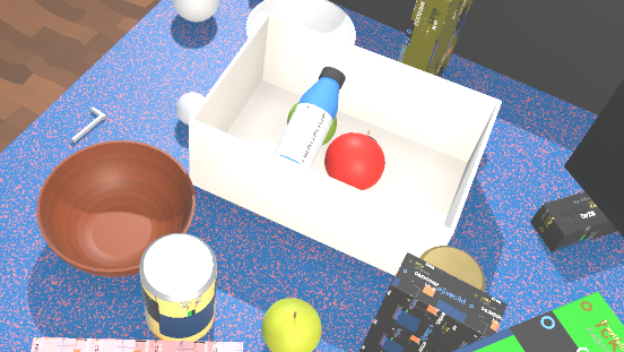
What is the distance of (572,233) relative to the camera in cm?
84.2

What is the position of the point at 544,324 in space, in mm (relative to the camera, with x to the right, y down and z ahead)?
(141, 90, 451)

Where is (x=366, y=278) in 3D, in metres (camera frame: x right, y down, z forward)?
(0.061, 0.116, 0.816)

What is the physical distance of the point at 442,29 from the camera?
0.88 metres

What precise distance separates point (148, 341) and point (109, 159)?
8.91 inches

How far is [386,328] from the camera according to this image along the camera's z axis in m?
0.68

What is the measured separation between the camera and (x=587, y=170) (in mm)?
722

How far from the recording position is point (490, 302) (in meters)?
0.62

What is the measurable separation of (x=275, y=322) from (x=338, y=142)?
0.729ft

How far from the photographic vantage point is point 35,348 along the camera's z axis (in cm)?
68.5

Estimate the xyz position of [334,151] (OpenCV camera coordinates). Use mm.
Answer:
(25, -29, 816)

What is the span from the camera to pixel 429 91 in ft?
2.84

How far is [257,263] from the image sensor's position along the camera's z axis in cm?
80.9

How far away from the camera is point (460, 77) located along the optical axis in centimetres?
102.3
